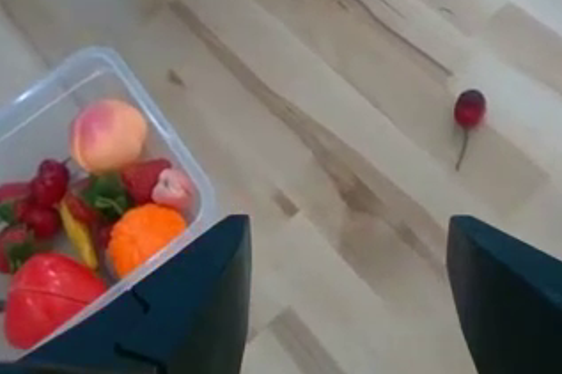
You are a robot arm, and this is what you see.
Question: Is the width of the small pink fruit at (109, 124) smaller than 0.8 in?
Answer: no

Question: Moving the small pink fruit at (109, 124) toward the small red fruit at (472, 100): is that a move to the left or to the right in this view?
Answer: right

